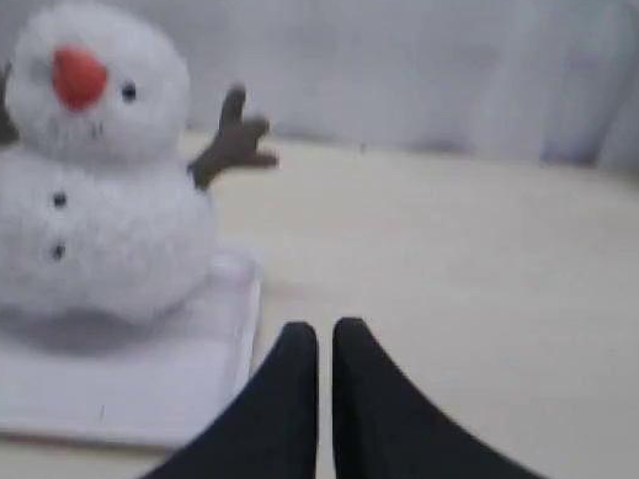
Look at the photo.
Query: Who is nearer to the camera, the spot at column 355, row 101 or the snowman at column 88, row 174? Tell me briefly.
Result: The snowman at column 88, row 174 is nearer.
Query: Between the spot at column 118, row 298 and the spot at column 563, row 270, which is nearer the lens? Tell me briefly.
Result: The spot at column 118, row 298 is the nearer one.
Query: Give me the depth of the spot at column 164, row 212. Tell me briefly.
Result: It's 14.7 in away.
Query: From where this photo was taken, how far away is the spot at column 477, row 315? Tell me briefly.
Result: 19.0 in.
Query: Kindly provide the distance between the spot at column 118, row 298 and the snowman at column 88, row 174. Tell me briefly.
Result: They're about 3.1 in apart.
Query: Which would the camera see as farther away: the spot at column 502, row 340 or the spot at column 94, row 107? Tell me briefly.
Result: The more distant is the spot at column 502, row 340.
